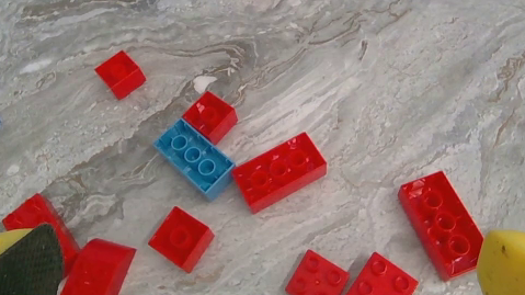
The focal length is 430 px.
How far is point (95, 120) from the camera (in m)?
0.39
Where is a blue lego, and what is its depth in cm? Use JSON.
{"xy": [191, 152], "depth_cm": 33.5}
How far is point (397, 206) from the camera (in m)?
0.31
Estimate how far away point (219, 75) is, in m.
0.40
